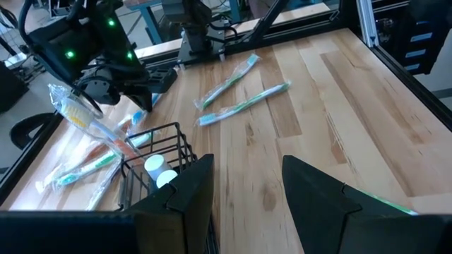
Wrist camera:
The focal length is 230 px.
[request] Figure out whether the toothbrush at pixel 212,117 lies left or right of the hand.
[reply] Left.
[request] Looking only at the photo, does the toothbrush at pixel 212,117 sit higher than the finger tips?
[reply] Yes.
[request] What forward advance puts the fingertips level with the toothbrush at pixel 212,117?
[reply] 30.9 cm.
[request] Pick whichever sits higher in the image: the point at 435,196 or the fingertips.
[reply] The fingertips.
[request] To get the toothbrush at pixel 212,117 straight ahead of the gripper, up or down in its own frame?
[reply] Down.
